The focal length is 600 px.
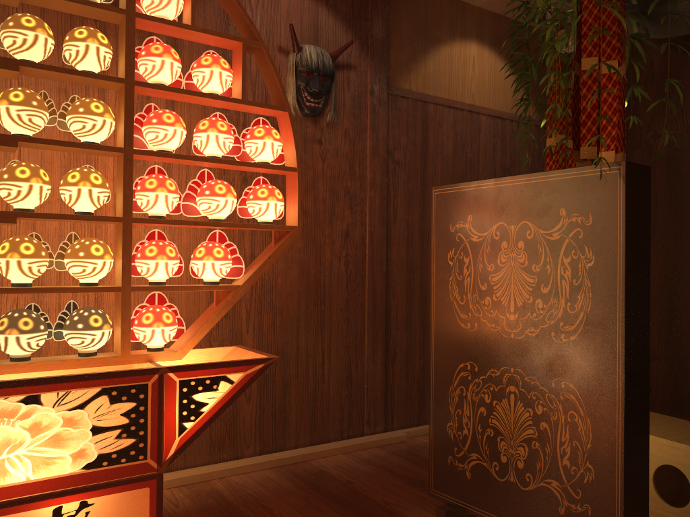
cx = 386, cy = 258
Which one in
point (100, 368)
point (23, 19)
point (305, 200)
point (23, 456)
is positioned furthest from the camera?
point (305, 200)

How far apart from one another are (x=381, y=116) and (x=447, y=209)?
1158mm

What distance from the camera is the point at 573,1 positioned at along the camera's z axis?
6.98 feet

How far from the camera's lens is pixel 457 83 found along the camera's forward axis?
3546mm

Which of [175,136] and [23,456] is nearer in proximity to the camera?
[23,456]

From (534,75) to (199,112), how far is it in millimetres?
1678

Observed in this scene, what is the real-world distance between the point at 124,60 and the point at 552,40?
1.81 metres

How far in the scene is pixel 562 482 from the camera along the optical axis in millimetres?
1852

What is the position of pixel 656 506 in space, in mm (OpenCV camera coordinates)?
(975, 897, 2152)

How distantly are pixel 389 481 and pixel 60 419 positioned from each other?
4.60 feet

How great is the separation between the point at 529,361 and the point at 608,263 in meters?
0.42

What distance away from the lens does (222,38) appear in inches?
82.1

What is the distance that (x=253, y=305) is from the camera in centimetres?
280

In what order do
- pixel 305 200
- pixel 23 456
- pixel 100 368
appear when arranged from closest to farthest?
pixel 23 456
pixel 100 368
pixel 305 200

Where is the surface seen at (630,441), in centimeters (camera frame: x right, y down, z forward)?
(70, 53, 172)

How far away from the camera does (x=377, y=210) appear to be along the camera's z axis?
10.5ft

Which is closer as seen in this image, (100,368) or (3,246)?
(3,246)

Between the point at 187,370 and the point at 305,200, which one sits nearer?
the point at 187,370

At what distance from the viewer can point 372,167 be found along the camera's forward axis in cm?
318

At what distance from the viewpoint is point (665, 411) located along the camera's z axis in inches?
154

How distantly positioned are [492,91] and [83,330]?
9.13 ft

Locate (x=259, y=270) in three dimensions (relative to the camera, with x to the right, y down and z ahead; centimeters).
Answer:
(-46, 5, 215)

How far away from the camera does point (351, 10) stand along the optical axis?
123 inches
